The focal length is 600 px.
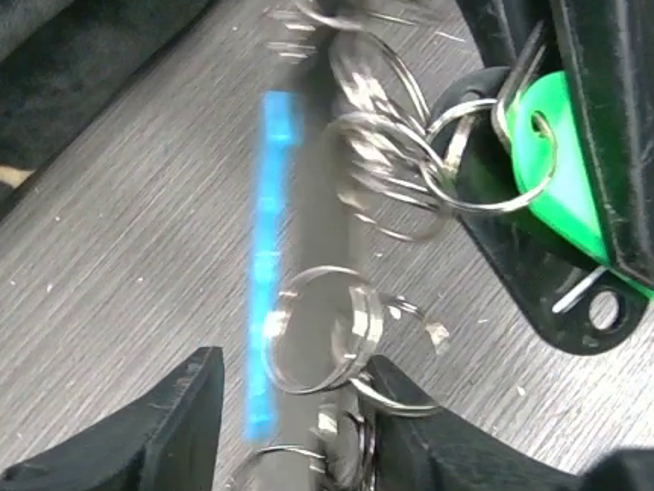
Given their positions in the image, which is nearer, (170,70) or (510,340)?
(510,340)

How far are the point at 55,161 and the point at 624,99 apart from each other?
1.102ft

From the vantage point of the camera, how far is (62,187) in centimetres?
33.9

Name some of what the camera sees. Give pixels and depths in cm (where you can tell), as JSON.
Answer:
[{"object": "green-tagged key", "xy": [556, 179], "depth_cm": 8.3}, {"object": "motion-blurred silver ring-chain keyring", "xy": [336, 329]}]

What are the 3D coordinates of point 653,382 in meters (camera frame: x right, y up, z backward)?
(0.127, -0.054, -0.233)

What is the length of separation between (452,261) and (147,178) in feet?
0.564

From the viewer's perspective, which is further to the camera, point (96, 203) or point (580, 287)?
point (96, 203)

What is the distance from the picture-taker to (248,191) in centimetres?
31.2

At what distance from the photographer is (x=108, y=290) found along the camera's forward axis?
0.303m

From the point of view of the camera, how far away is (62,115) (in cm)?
32.6

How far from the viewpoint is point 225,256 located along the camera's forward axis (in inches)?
11.71

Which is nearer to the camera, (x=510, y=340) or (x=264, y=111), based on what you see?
(x=510, y=340)

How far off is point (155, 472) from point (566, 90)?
76 mm

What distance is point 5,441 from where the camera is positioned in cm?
27.7

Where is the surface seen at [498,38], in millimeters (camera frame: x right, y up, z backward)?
(25, 31, -93)

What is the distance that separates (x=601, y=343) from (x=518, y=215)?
2.5cm

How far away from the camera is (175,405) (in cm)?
10.0

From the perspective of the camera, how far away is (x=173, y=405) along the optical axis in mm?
100
